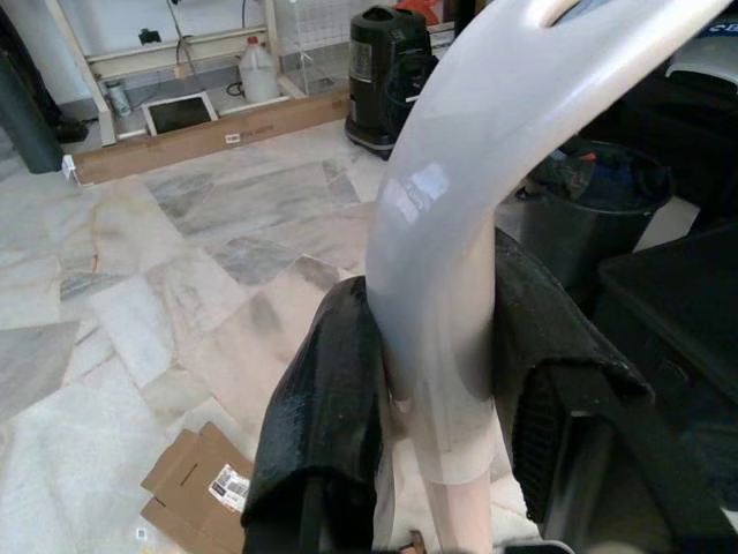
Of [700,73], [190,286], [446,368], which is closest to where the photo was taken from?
[446,368]

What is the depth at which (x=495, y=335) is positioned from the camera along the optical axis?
70 mm

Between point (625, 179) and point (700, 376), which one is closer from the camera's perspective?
point (700, 376)

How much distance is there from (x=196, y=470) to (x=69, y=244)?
0.883 m

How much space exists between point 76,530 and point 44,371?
371mm

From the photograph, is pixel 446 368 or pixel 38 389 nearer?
pixel 446 368

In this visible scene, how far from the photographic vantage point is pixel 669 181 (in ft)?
2.962

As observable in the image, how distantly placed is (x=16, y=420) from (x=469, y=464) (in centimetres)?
108.1

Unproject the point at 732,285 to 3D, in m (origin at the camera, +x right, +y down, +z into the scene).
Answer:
(0.596, 0.026, 0.753)

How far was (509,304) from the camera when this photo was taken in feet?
0.222

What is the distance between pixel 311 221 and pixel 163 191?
1.719 ft

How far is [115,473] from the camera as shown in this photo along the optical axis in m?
0.800

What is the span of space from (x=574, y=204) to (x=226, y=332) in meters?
0.767

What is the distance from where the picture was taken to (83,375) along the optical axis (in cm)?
94.9

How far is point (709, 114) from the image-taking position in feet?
2.817

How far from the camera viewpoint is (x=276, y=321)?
3.369 ft

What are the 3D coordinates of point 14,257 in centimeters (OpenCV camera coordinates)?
(-96.5, -3.2, 124.1)

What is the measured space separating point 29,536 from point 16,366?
0.383 m

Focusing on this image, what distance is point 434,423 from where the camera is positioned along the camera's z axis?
84mm

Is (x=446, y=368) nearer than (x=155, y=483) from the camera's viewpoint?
Yes

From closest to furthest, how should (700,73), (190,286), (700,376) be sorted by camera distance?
1. (700,376)
2. (700,73)
3. (190,286)

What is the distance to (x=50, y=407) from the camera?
2.953 ft

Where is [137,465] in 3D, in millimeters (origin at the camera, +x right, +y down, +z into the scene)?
(-410, 346, 807)
